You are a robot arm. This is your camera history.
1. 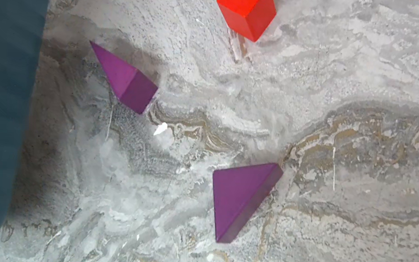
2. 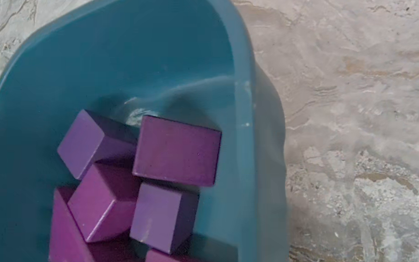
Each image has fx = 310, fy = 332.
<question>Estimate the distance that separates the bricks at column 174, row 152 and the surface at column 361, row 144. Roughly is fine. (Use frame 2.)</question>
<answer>around 134 mm</answer>
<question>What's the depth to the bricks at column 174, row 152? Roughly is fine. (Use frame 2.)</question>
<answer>around 167 mm</answer>
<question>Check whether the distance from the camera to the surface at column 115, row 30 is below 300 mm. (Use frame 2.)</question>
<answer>yes</answer>
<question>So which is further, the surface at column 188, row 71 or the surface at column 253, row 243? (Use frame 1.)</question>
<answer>the surface at column 188, row 71</answer>
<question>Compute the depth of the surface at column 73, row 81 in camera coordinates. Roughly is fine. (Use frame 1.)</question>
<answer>around 310 mm</answer>
